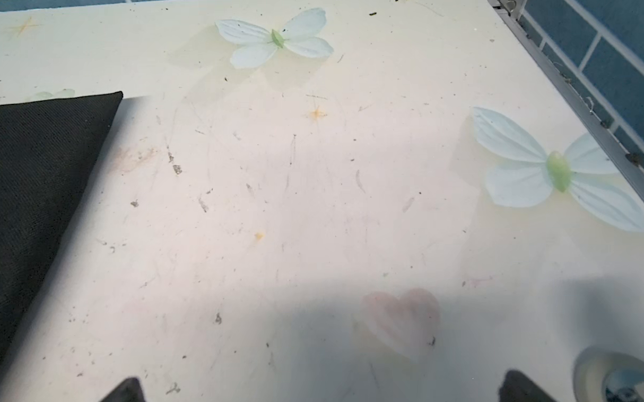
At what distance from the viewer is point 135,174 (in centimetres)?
23.1

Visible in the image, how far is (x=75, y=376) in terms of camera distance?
6.33 inches

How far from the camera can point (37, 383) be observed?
15.8 centimetres

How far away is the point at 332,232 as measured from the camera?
0.21m

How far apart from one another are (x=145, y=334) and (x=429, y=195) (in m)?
0.17

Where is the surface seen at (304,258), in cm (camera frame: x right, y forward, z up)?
(-1.0, 19.8, -2.9)

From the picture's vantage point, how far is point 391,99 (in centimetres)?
27.7

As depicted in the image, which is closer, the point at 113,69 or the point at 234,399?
the point at 234,399

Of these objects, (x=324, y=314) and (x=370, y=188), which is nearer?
(x=324, y=314)

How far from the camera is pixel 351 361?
16.9 centimetres

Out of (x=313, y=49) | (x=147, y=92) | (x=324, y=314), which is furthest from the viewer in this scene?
(x=313, y=49)

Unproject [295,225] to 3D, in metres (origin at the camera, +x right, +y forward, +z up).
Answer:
(-0.016, 0.210, -0.013)

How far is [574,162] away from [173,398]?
27.0cm

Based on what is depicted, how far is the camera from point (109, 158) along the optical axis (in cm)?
23.9

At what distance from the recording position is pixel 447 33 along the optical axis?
33.5cm

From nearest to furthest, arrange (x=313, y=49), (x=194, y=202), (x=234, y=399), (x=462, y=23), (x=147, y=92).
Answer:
1. (x=234, y=399)
2. (x=194, y=202)
3. (x=147, y=92)
4. (x=313, y=49)
5. (x=462, y=23)

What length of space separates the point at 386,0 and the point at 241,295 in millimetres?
322

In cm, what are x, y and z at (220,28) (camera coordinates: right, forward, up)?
(-9.8, 33.8, 15.6)

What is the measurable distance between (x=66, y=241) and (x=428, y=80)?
0.28 metres

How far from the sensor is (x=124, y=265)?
7.60 inches

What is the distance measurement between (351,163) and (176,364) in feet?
0.48

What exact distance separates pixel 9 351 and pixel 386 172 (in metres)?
0.22
